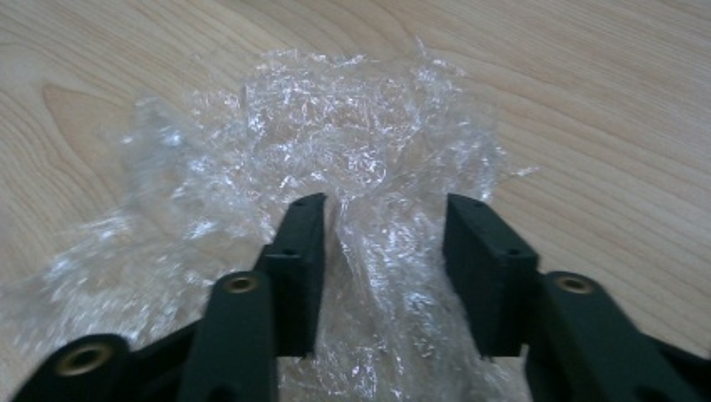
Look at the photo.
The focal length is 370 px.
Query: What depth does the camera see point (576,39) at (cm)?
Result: 16.5 cm
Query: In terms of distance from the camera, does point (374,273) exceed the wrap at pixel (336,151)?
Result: No
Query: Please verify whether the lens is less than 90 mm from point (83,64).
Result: No
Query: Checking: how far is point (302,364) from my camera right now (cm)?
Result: 8.4 cm
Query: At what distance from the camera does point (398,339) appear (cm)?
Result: 8.4 cm
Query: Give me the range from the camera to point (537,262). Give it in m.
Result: 0.069 m
